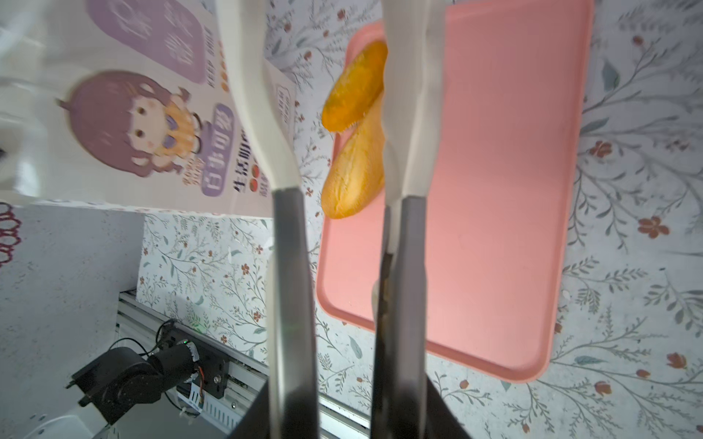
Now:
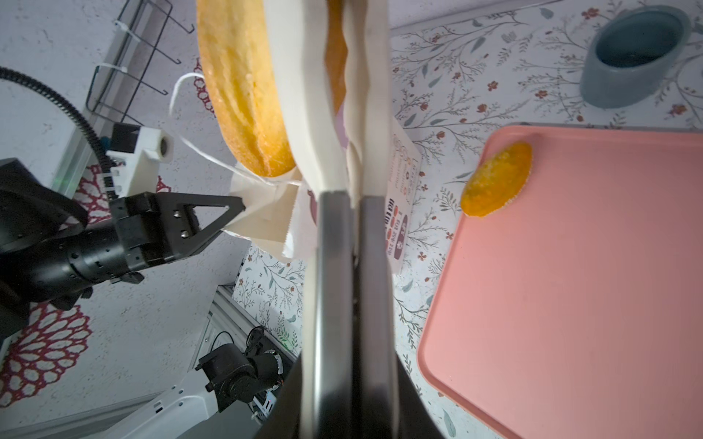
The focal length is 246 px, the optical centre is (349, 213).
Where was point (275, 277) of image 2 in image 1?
[175, 263]
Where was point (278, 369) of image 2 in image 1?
[192, 357]
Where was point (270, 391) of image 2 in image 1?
[192, 381]
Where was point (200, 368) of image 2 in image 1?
[73, 384]
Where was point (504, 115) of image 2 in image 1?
[362, 16]
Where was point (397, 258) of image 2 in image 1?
hidden
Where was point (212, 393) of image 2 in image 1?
[90, 406]
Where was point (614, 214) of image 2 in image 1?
[464, 94]
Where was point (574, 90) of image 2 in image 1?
out of view
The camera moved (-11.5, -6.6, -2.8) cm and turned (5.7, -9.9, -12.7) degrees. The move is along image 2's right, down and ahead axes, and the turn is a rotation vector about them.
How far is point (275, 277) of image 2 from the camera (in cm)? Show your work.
Same point in image 1: (175, 263)
Lens distortion: small
Corrected for the turn = (175, 263) rotated by (-5.7, 9.9, 12.7) degrees = (221, 250)
Shift in x = 221 - 275 = -54 px
Pixels from centre = 221 - 349 = -128 px
Depth = (focal length * move right - pixels from centre * move ahead) / shift = (246 * (-11.5) - (-128) * (-2.8)) / (-54) = (-2829 - 358.4) / (-54) = -3187.4 / (-54) = 59.0 cm
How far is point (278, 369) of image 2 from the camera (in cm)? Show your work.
Same point in image 1: (192, 357)
Lens distortion: small, but non-square pixels can throw off triangulation
Estimated depth ≈ 50.2 cm
